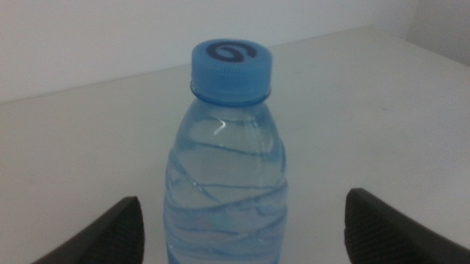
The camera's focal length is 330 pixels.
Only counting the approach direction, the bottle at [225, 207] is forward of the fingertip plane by 14.1 centimeters.
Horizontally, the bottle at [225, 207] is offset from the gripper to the left.
